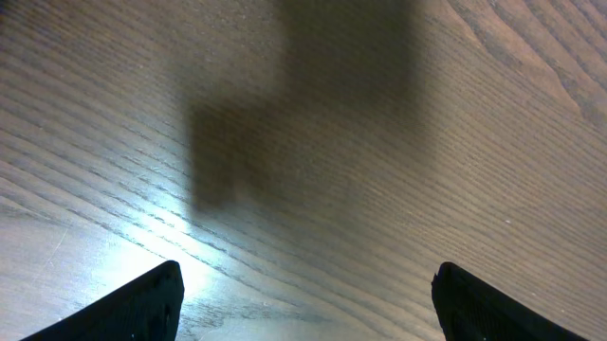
Q: Which of pixel (46, 172) and pixel (593, 43) is the camera farther from?
A: Pixel (593, 43)
Q: Could you estimate how far pixel (377, 224) is from the camera?
A: 178 millimeters
Q: depth from camera for pixel (234, 276)
A: 164 millimeters
